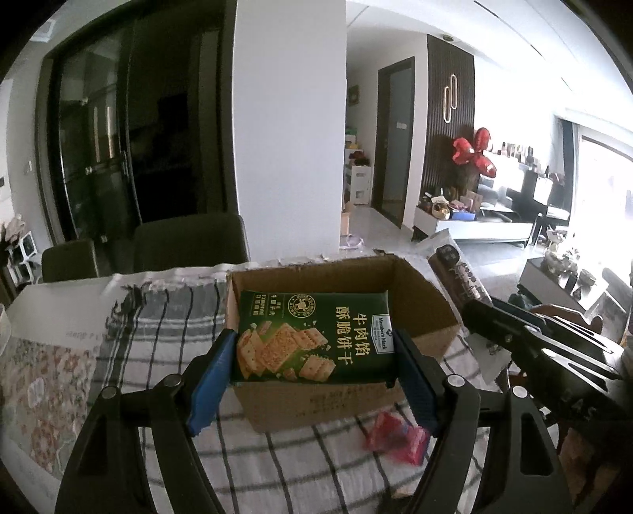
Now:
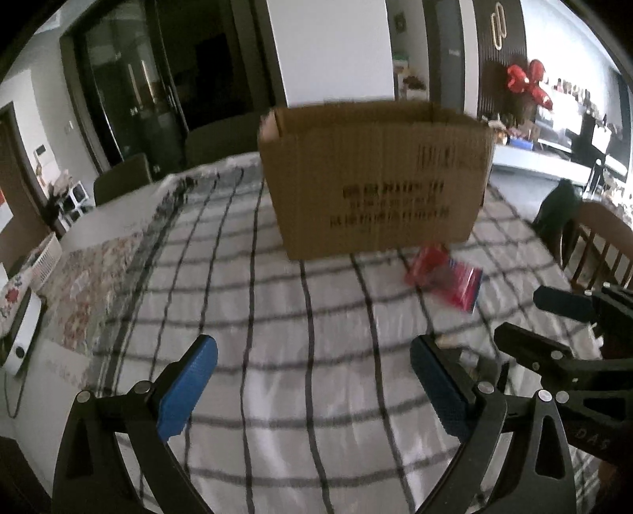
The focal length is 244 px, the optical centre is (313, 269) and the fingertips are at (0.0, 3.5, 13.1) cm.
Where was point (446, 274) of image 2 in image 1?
[400, 439]
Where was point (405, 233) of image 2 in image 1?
[363, 406]
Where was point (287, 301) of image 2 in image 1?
[261, 472]
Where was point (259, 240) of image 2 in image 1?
[221, 406]
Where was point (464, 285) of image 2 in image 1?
[415, 446]
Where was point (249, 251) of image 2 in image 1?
[213, 416]
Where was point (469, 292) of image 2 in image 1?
[420, 449]
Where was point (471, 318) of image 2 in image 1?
[421, 468]
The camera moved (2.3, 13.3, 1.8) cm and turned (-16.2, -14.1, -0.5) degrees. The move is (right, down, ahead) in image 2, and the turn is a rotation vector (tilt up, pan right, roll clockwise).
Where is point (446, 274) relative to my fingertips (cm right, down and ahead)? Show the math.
In image 1: (400, 439)
Lens distortion: too large to triangulate
Depth by eye ~ 22.1 cm
Right of the camera ~ 13.5 cm
Down from the camera ~ 0.5 cm
Offset = (right, down, depth) - fingertips = (13.5, 0.5, 22.1) - (0.0, 3.5, 13.1) = (13.5, -3.0, 9.0) cm
Between the fingers? no
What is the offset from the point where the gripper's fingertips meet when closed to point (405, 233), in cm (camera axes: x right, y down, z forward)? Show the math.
In image 1: (363, 406)
Lens distortion: too large to triangulate
Depth by eye ~ 25.5 cm
Right of the camera ~ 10.1 cm
Down from the camera ~ -4.0 cm
Offset = (right, down, depth) - fingertips = (10.1, -4.0, 25.5) - (0.0, 3.5, 13.1) = (10.1, -7.5, 12.4) cm
Between the fingers? no
